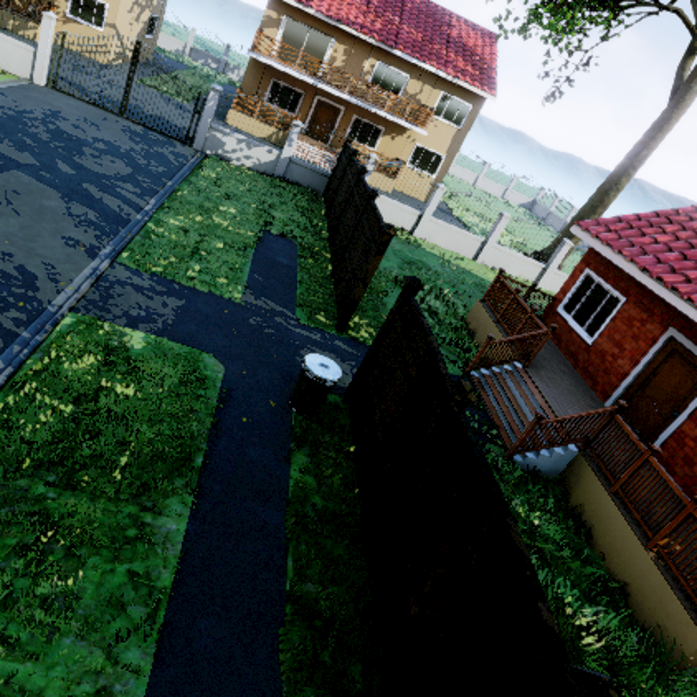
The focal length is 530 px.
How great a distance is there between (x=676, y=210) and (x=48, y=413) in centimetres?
1577

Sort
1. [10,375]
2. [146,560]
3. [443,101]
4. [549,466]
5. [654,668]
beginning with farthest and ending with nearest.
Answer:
[443,101] > [549,466] > [654,668] > [10,375] > [146,560]

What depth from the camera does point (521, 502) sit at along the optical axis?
9383 millimetres

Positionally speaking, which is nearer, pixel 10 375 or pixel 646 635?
pixel 10 375

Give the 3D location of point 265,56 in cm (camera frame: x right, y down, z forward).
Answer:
(-430, -1483, 2584)

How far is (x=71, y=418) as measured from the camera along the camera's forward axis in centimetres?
662

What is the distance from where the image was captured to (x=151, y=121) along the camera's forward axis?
69.4 ft

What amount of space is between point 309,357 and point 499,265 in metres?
17.6

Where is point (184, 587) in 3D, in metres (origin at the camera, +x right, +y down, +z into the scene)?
(-1.73, 2.46, 5.46)

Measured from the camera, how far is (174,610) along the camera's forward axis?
17.1ft

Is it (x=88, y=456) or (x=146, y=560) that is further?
(x=88, y=456)

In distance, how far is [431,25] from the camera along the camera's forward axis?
2993 cm

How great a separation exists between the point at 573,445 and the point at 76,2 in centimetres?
3109

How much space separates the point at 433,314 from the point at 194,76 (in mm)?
31436

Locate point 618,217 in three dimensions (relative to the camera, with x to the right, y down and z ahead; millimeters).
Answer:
(7200, -3592, 14892)

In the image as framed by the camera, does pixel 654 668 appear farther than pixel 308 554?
Yes

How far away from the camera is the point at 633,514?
916cm

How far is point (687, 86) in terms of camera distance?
83.8ft

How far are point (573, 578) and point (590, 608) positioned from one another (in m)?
0.65

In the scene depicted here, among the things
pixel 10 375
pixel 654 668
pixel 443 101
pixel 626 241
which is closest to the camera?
pixel 10 375

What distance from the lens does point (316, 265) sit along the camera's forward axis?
14869 millimetres

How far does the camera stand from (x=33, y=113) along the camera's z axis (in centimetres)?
1570

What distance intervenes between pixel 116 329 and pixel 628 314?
1142 cm
